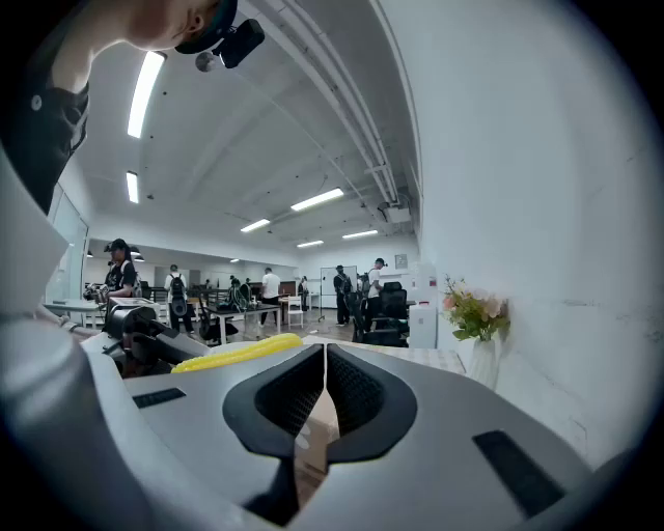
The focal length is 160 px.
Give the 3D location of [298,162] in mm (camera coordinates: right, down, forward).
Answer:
(-507, -1669, 2258)

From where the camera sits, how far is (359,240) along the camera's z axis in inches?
180.15

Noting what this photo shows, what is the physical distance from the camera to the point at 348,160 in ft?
7.196

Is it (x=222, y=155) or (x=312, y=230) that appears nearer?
(x=222, y=155)

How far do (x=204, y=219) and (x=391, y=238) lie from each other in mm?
5078

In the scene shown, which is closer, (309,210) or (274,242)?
(309,210)

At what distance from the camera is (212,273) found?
3918 mm

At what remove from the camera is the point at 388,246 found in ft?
14.255

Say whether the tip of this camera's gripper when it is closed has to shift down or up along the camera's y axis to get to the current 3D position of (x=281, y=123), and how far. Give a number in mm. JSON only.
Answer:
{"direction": "up", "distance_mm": 1883}

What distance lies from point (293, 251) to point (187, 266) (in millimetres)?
3085

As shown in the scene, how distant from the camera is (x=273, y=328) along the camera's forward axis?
329.6 centimetres

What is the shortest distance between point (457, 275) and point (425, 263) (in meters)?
0.812

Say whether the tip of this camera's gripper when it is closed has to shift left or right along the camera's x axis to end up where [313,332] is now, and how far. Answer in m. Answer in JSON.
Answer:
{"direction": "left", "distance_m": 0.315}

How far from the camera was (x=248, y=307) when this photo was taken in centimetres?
212.2

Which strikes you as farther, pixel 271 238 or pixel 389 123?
pixel 271 238

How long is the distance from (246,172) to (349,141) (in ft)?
5.987

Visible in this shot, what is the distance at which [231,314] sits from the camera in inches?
68.89

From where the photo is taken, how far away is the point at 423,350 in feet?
2.183

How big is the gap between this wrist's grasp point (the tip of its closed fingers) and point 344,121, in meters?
1.810

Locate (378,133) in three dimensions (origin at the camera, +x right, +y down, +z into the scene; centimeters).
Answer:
(51.4, -138.0, 131.5)

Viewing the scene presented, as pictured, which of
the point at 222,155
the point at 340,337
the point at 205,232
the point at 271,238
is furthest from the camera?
the point at 271,238

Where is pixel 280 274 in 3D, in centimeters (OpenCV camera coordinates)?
(-144.3, 29.8, 449.8)

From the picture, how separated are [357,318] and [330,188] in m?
2.482

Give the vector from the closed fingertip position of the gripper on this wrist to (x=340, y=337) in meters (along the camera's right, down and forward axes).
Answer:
(0.222, 1.324, 2.655)

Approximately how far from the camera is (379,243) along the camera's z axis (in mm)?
4428

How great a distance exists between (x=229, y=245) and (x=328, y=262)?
2847 mm

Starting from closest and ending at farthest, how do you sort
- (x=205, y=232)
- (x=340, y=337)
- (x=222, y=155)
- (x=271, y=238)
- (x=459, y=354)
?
(x=459, y=354)
(x=222, y=155)
(x=340, y=337)
(x=205, y=232)
(x=271, y=238)
